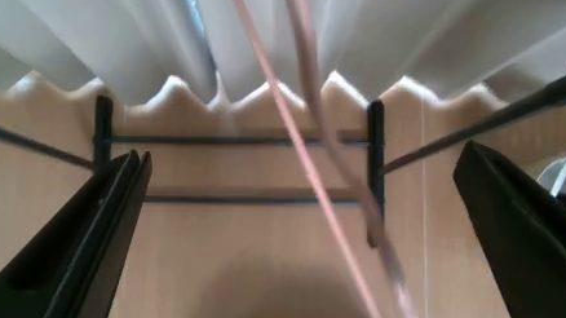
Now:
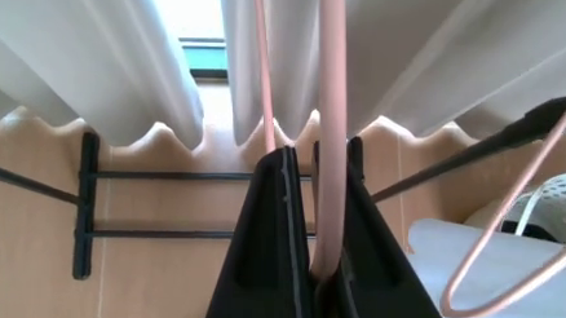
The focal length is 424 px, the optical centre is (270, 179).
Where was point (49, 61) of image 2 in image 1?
[55, 20]
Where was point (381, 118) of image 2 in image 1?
[404, 80]
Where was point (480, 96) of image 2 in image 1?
[510, 56]
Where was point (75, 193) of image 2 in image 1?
[90, 158]
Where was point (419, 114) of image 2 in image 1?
[444, 75]
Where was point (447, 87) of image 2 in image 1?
[477, 45]
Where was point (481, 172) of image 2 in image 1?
[509, 137]
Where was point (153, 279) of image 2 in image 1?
[169, 245]
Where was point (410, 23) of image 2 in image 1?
out of view
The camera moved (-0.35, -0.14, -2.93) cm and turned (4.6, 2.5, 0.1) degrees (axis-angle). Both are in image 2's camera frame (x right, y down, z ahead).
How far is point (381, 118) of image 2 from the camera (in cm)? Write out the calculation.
Same point in image 1: (404, 80)
Lens distortion: small
With the camera's turn undone = (404, 80) rotated by (-4.6, -2.5, -0.1) degrees = (382, 116)
Parallax in y = 116 - 118 = -2 px, too small to triangulate
Depth by eye ≈ 127.6 cm
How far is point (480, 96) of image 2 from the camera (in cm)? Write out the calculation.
Same point in image 1: (510, 56)
Lens distortion: small
With the camera's turn undone = (510, 56) rotated by (-4.6, -2.5, -0.1) degrees = (482, 94)
Parallax in x = 482 - 480 = 2 px, too small to triangulate
Depth by eye ≈ 92.1 cm
